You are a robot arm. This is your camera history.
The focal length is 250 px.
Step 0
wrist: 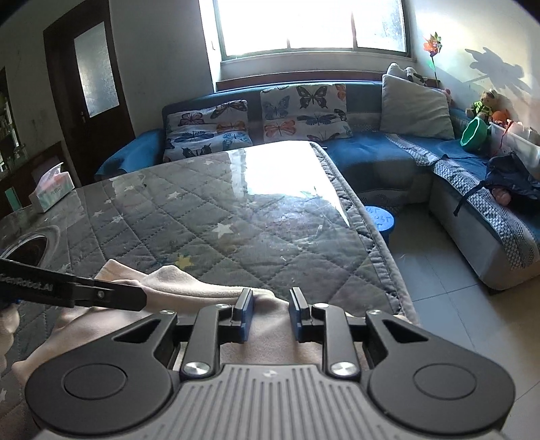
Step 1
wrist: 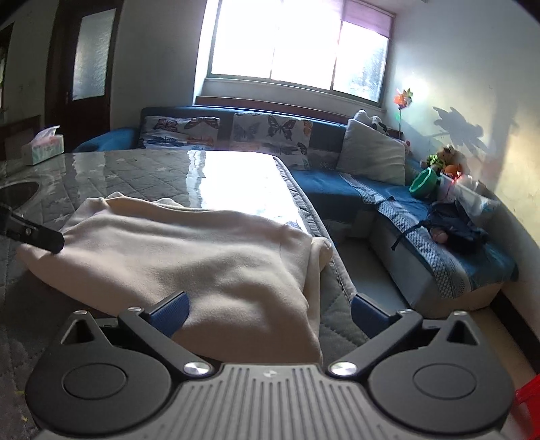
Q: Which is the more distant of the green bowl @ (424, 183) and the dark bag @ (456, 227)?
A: The green bowl
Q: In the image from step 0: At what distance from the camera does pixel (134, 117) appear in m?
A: 1.77 m
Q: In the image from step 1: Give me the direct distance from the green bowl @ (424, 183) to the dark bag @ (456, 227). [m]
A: 0.60 m
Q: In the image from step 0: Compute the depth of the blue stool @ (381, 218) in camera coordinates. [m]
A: 1.04 m
